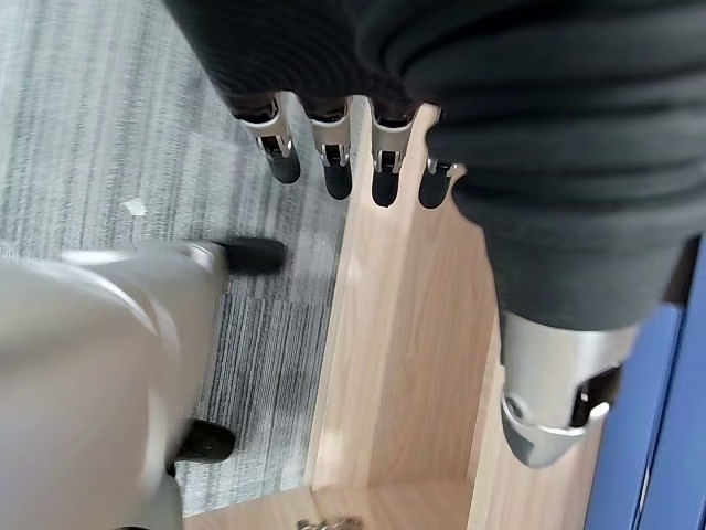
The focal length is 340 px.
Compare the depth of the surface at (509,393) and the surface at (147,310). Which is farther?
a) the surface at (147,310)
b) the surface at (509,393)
a
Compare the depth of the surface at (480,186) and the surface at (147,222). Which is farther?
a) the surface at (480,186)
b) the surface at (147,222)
b
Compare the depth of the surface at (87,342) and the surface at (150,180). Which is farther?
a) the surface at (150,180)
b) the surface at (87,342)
a
